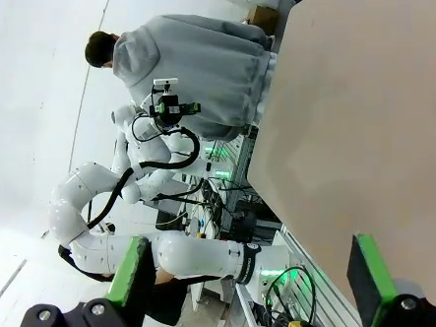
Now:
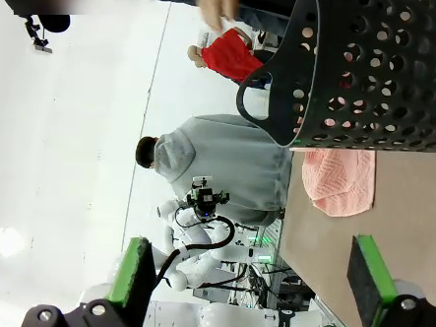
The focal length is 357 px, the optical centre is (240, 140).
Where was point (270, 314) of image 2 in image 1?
[234, 249]
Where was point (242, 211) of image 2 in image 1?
[205, 124]
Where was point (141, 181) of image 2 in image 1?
[95, 82]
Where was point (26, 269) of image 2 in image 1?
out of view
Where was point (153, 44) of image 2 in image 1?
out of view
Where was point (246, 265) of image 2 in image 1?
[202, 179]
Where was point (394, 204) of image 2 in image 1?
[434, 168]
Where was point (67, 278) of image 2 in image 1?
[17, 181]
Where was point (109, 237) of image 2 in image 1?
[61, 138]
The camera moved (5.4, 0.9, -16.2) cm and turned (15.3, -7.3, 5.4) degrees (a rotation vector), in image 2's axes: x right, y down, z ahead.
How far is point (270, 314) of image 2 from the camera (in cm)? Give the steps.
Same point in image 1: (234, 249)
Lens distortion: too large to triangulate
Depth ≈ 103.9 cm
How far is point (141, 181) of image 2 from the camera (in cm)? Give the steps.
Same point in image 1: (95, 82)
Lens distortion: too large to triangulate
Depth ≈ 450.9 cm
